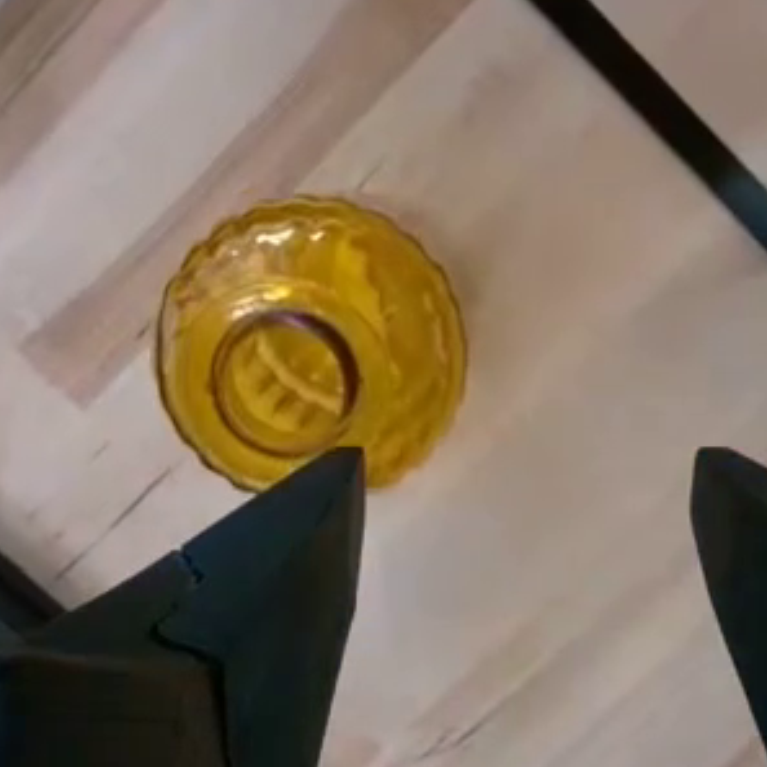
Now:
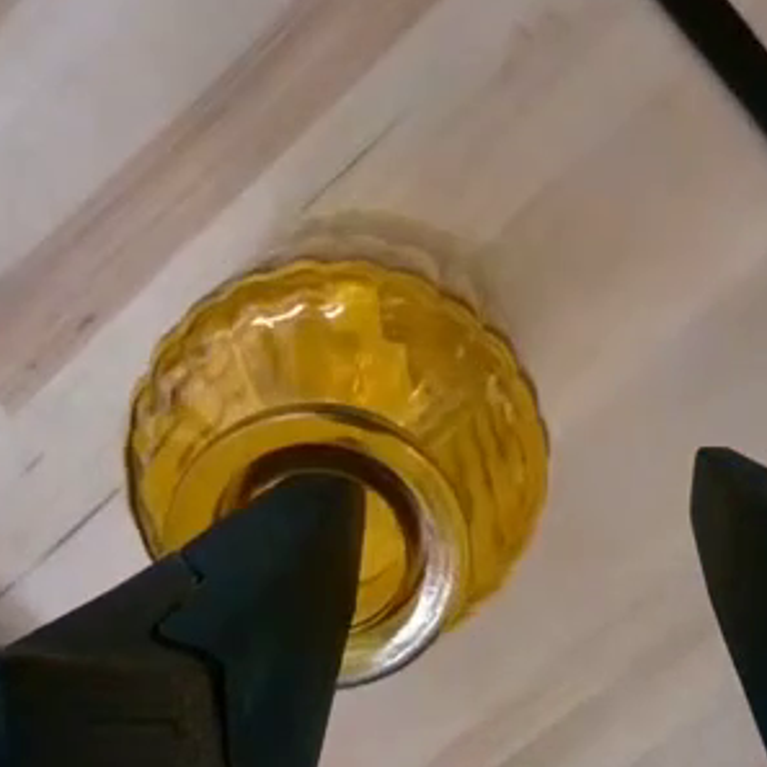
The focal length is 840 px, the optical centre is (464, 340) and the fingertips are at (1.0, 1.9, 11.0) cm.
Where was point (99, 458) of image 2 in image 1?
[153, 439]
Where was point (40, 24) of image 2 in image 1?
[105, 100]
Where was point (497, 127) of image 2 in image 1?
[462, 159]
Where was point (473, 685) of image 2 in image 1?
[469, 627]
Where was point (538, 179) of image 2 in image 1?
[497, 198]
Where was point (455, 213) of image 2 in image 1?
[434, 227]
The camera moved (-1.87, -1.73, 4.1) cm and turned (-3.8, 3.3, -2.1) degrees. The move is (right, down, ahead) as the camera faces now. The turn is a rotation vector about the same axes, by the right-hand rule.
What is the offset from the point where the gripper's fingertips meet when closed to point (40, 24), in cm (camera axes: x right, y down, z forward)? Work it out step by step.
Same point in image 1: (105, 100)
Lens distortion: small
Without the rotation = (105, 100) rotated by (3.8, -3.3, 2.1) degrees = (48, 16)
Disparity in x = 48 − 40 = 8 px, too small to triangulate
Depth ≈ 17.1 cm
Right of the camera = (x − centre x) × depth ÷ focal length = (40 − 464) × 17.1 ÷ 840 = -8.6 cm
Down from the camera = (y − centre y) × depth ÷ focal length = (24 − 340) × 17.1 ÷ 840 = -6.4 cm
Offset = (right, down, depth) − fingertips = (-8.6, -6.4, 17.1) − (1.0, 1.9, 11.0) = (-9.6, -8.3, 6.1) cm
Is that point where the fingertips would close? no
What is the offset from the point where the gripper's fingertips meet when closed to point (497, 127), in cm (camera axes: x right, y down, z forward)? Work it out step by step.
Same point in image 1: (462, 159)
Lens distortion: small
Without the rotation = (462, 159) rotated by (3.8, -3.3, 2.1) degrees = (421, 99)
Disparity in x = 421 − 497 = -76 px
Pixels from centre = 421 − 464 = -43 px
Depth = (focal length × move right − pixels from centre × move ahead) ÷ disparity = (840 × (-1.87) − (-43) × 4.1) ÷ (-76) = (-1570.8 − (-176.3)) ÷ (-76) = -1394.5 ÷ (-76) = 18.3 cm
Right of the camera = (x − centre x) × depth ÷ focal length = (497 − 464) × 18.3 ÷ 840 = 0.7 cm
Down from the camera = (y − centre y) × depth ÷ focal length = (127 − 340) × 18.3 ÷ 840 = -4.6 cm
Offset = (right, down, depth) − fingertips = (0.7, -4.6, 18.3) − (1.0, 1.9, 11.0) = (-0.3, -6.5, 7.3) cm
Is that point where the fingertips would close? no
